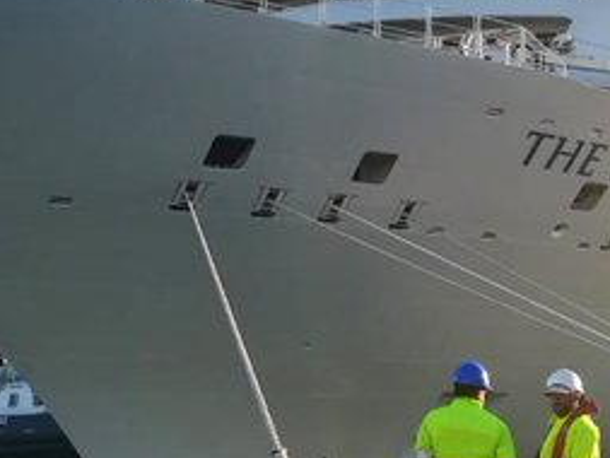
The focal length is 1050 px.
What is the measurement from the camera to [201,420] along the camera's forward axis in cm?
1073

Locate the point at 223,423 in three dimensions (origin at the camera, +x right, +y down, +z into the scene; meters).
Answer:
(-0.83, 1.97, 10.78)

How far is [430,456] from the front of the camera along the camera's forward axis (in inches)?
231

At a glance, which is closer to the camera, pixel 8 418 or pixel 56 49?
pixel 56 49

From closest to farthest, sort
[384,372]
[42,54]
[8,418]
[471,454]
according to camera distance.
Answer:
[471,454], [42,54], [384,372], [8,418]

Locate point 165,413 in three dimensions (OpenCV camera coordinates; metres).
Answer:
(-1.40, 1.85, 10.66)

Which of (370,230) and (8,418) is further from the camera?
(8,418)

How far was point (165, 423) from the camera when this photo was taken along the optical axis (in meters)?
10.7

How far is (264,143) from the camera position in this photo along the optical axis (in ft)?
32.1

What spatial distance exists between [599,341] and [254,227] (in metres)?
4.62

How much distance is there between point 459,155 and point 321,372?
2.62 m

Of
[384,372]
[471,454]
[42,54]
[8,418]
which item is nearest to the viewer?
[471,454]

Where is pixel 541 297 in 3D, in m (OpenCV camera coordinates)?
(2.61, 0.76, 11.56)

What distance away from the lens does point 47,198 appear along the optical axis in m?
9.61

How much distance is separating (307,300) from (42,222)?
8.65 ft

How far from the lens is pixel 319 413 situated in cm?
1098

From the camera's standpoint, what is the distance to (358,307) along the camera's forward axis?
10.7 m

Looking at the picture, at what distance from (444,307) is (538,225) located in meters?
1.39

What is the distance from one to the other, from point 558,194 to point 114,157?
4.79 meters

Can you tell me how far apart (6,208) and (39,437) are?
22.8 metres

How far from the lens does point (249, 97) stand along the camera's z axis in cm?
964

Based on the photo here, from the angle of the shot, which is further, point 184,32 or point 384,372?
point 384,372

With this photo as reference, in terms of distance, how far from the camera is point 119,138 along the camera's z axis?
31.0 feet
